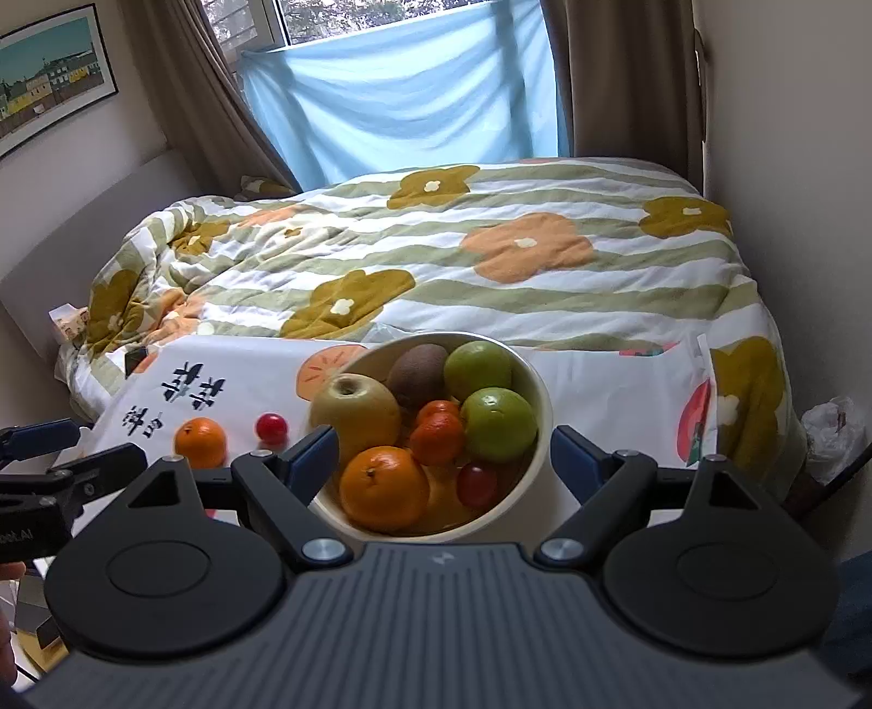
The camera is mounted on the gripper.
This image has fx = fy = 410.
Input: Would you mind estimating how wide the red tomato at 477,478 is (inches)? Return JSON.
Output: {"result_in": 1.1}
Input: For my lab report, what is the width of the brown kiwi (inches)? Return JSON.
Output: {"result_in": 1.8}
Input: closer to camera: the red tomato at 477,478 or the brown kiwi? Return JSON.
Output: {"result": "red tomato"}
